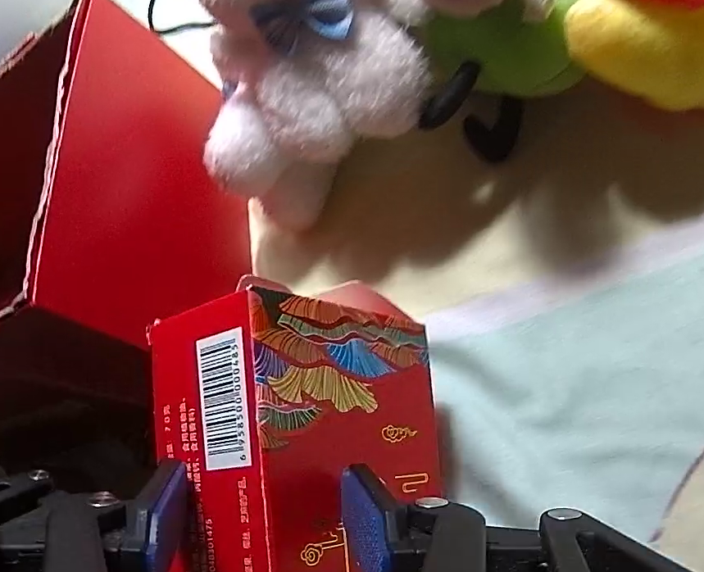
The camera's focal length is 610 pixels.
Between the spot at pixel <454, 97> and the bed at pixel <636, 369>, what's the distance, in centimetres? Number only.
12.5
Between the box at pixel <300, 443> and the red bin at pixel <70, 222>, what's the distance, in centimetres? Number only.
13.9
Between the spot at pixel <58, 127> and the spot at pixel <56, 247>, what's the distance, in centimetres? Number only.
5.8
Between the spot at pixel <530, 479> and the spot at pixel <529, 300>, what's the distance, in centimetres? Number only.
7.1
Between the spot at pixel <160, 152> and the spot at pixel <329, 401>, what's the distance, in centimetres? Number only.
18.7
